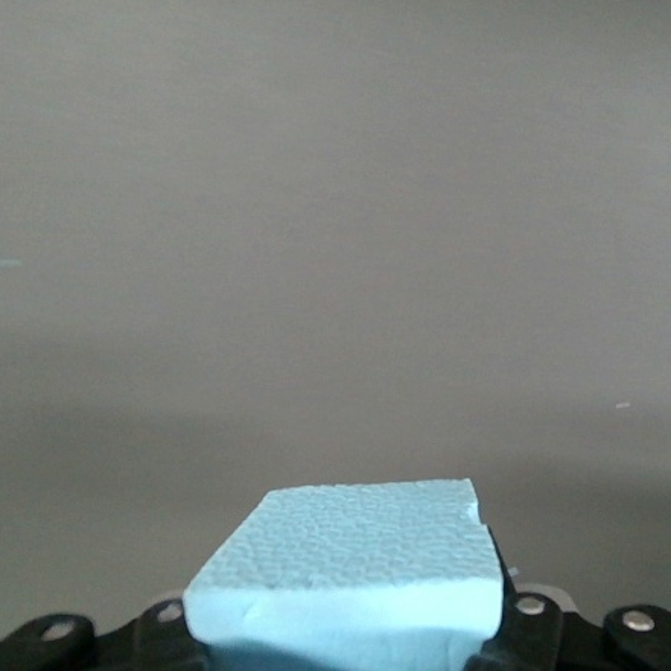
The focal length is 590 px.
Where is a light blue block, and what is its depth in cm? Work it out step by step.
Pixel: (347, 603)
Edge pixels: (184, 598), (501, 598)
Span in pixels = 501 − 184 = 317 px
Actual span ≈ 5.7 cm
Distance from the camera = focal length × actual span ÷ span in pixels = 590 × 5.7 ÷ 317 = 10.6 cm
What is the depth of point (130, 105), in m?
0.371
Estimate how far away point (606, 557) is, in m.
0.428
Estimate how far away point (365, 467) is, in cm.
41.6
